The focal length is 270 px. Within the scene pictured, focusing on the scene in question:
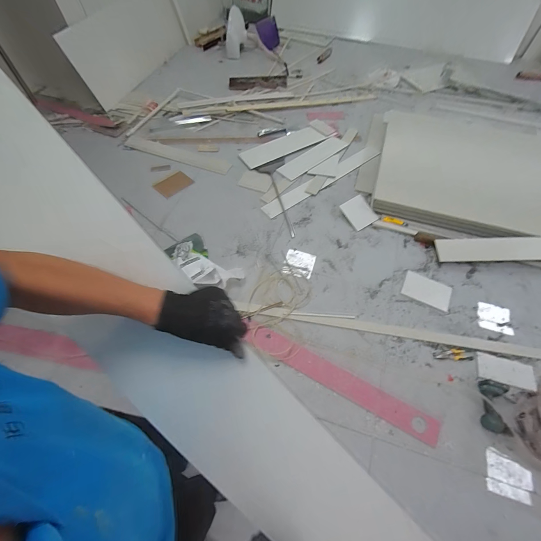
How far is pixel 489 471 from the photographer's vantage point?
40.15 inches

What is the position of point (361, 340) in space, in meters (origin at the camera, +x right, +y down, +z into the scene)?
(0.474, 0.365, 1.367)

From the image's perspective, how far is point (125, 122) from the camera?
201.5 cm

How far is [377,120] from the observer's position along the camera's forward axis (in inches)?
82.09

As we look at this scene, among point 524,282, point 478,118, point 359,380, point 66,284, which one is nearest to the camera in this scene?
point 66,284

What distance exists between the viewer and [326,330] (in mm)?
1397

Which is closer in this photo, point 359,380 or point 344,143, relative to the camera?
point 359,380

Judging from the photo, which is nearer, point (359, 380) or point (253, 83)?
point (359, 380)

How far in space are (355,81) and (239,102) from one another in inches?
38.08

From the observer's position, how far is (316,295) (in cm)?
150.8

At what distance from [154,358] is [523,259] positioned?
1.814 meters

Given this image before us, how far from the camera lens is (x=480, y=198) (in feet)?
5.022

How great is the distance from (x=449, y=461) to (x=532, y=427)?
0.345 m

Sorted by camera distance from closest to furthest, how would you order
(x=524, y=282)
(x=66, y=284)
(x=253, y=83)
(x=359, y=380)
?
(x=66, y=284), (x=359, y=380), (x=524, y=282), (x=253, y=83)

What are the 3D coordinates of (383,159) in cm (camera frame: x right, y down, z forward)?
(80.2, -77.3, 191.9)

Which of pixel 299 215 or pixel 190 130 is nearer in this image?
pixel 299 215

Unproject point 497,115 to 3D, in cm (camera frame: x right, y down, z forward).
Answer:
(158.0, -107.1, 189.0)

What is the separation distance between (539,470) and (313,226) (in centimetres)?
152.9

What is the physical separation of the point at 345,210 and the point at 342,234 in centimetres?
17.7

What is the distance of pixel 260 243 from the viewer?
5.562ft

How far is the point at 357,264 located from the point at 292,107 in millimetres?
1480

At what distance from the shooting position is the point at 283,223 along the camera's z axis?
1.765m

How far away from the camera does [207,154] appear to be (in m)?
2.034
